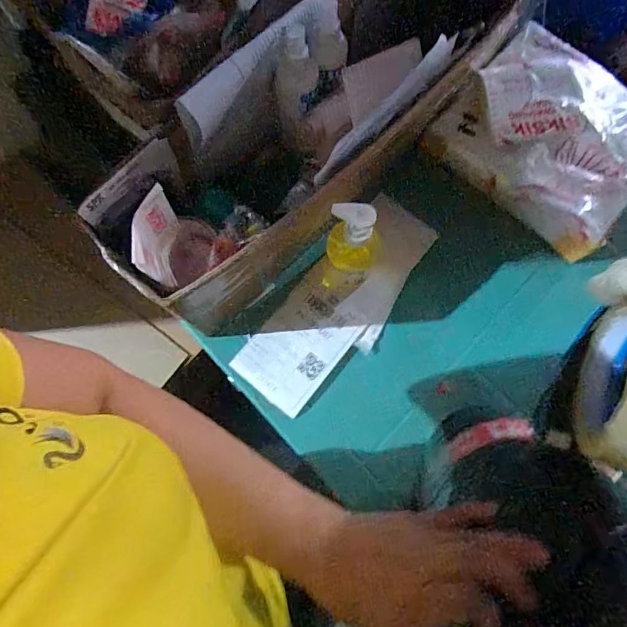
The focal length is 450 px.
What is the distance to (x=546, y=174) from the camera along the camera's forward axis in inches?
20.66

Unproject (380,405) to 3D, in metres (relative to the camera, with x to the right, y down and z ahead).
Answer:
(0.081, 0.105, 0.540)

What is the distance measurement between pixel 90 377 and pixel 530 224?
51.1 cm

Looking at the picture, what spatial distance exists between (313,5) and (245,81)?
106mm

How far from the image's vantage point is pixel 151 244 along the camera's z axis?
0.449m

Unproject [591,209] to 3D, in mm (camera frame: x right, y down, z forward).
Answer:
(347, -130, 529)

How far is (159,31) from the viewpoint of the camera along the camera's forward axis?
43.2 cm

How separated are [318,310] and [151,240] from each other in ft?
0.697

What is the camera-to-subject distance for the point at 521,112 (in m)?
0.528

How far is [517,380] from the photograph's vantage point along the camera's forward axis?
0.536m

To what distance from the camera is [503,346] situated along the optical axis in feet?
1.810

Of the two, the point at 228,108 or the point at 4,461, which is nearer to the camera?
the point at 4,461

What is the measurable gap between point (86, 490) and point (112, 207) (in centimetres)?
28.7

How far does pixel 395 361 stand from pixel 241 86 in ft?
1.161

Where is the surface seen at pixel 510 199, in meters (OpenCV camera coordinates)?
(0.252, -0.146, 0.547)

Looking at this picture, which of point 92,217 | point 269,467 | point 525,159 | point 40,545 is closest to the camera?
point 40,545

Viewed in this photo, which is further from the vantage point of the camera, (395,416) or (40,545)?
(395,416)

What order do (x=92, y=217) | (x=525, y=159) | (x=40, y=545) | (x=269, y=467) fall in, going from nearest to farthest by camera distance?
(x=40, y=545), (x=269, y=467), (x=92, y=217), (x=525, y=159)

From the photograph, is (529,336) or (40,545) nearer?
(40,545)

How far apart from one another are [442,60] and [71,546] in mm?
504

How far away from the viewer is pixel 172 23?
0.426 m

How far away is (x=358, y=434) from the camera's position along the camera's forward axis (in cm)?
53.3

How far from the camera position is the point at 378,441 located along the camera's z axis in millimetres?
528
